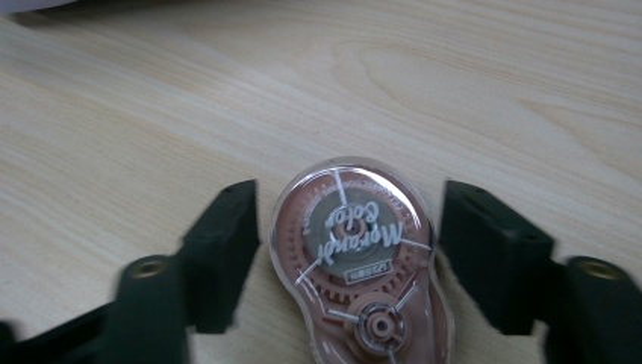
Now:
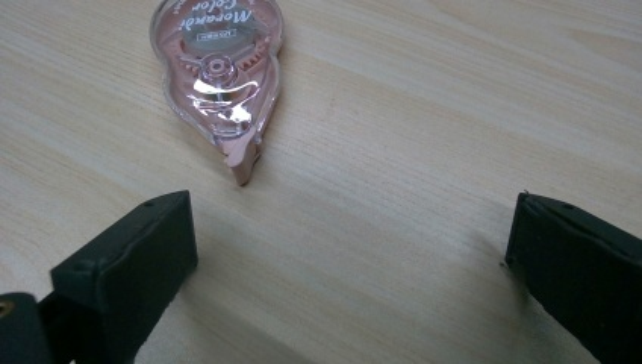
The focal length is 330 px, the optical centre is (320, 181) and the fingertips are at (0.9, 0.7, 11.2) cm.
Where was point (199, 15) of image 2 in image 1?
[337, 236]
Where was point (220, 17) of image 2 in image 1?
[365, 238]
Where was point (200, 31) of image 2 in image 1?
[344, 263]
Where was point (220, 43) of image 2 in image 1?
[371, 278]
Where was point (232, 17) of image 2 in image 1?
[380, 237]
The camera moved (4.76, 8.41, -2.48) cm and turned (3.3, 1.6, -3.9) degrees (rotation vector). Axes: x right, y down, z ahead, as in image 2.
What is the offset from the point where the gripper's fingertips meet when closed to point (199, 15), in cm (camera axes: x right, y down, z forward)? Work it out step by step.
Match in image 1: (337, 236)
Lens distortion: small
With the camera's turn undone = (337, 236) rotated by (-3.3, -1.6, 3.9) degrees = (323, 256)
Parallax in y = 256 - 15 = 241 px
Pixels from centre = 256 - 181 = 75 px
Depth = (focal length · move down - pixels from centre · move ahead) / parallax = (330 · 8.41 - 75 · (-2.48)) / 241 = (2775.3 - (-186)) / 241 = 2961.3 / 241 = 12.3 cm
Right of the camera = (x - centre x) · depth / focal length = (199 - 320) · 12.3 / 330 = -4.5 cm
Down from the camera = (y - centre y) · depth / focal length = (15 - 181) · 12.3 / 330 = -6.2 cm
From the fingertips = (right, down, depth) - fingertips = (-4.5, -6.2, 12.3) - (0.9, 0.7, 11.2) = (-5.4, -6.9, 1.1) cm
Between the fingers? no
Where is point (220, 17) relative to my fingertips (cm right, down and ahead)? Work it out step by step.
Match in image 1: (365, 238)
Lens distortion: small
With the camera's turn undone = (365, 238) rotated by (-3.3, -1.6, 3.9) degrees = (351, 260)
Parallax in y = 260 - 17 = 243 px
Pixels from centre = 260 - 181 = 79 px
Depth = (focal length · move down - pixels from centre · move ahead) / parallax = (330 · 8.41 - 79 · (-2.48)) / 243 = (2775.3 - (-195.92)) / 243 = 2971.22 / 243 = 12.2 cm
Right of the camera = (x - centre x) · depth / focal length = (220 - 320) · 12.2 / 330 = -3.7 cm
Down from the camera = (y - centre y) · depth / focal length = (17 - 181) · 12.2 / 330 = -6.1 cm
From the fingertips = (right, down, depth) - fingertips = (-3.7, -6.1, 12.2) - (0.9, 0.7, 11.2) = (-4.6, -6.8, 1.0) cm
Between the fingers? no
